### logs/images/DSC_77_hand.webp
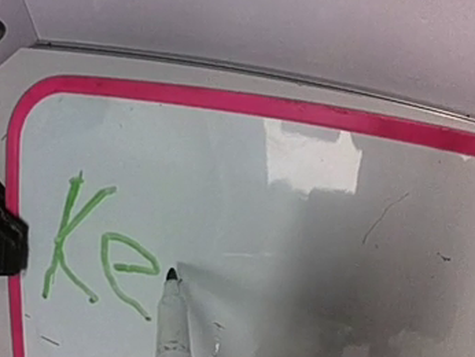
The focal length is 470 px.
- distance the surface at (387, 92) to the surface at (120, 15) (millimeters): 407
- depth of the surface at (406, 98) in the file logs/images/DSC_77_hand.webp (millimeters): 555
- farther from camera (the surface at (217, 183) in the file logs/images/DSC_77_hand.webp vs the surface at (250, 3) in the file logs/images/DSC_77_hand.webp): surface at (250, 3) in the file logs/images/DSC_77_hand.webp
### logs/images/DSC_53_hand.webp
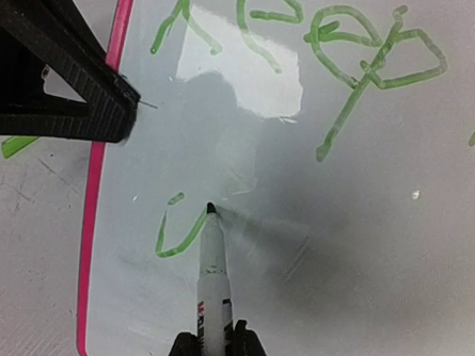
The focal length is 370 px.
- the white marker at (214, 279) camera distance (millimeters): 107
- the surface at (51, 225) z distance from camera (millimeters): 273
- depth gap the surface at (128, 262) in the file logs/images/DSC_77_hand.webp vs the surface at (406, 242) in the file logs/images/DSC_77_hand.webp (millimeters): 26
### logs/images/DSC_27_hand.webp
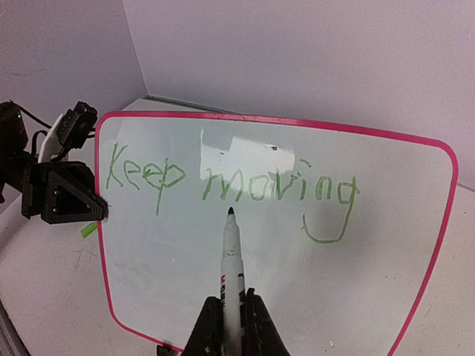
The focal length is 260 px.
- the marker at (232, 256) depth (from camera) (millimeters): 107
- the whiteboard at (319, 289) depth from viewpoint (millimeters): 199
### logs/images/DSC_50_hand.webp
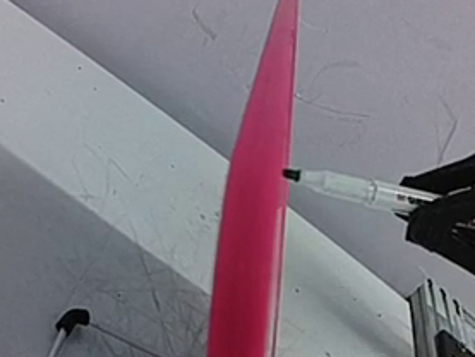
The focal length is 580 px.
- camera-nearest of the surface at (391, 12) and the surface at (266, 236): surface at (266, 236)
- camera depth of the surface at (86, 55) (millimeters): 748
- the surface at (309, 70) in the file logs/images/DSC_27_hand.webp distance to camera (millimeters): 524
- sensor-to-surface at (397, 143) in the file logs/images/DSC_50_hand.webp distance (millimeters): 705
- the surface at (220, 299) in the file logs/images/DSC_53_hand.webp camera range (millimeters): 102
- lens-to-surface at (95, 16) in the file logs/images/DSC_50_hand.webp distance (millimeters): 727
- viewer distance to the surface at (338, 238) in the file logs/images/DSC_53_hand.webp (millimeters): 129
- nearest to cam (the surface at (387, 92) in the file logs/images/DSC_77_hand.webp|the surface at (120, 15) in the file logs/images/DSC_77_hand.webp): surface at (387, 92) in the file logs/images/DSC_77_hand.webp
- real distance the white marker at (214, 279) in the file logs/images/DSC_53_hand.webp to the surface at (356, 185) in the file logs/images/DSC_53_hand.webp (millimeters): 56
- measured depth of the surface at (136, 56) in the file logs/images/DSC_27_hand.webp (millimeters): 798
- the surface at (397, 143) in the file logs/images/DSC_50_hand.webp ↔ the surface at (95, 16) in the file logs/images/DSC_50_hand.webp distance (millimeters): 415
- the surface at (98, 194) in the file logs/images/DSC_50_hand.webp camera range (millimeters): 495
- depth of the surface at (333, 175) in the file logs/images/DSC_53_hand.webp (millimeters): 121
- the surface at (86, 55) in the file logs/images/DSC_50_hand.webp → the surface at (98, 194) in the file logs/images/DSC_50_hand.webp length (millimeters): 319
